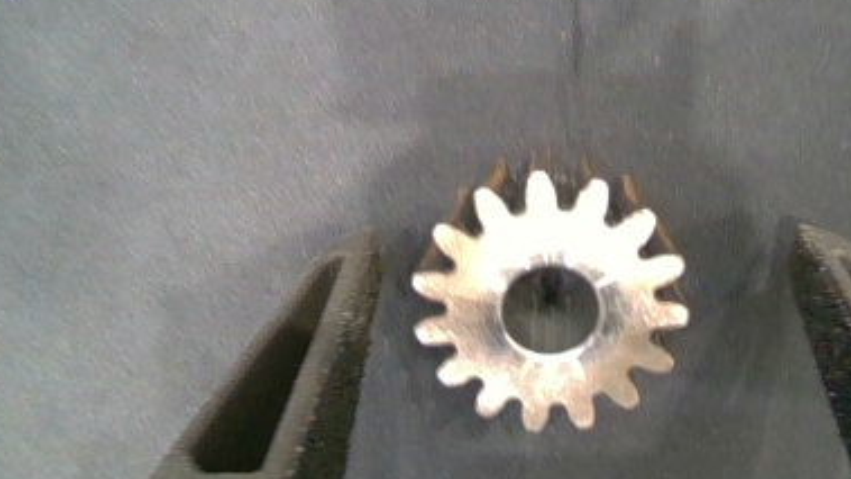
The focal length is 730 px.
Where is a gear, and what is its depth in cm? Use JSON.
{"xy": [548, 239], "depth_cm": 10.7}
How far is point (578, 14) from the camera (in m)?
0.118
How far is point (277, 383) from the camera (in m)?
0.094
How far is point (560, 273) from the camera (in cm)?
11.9
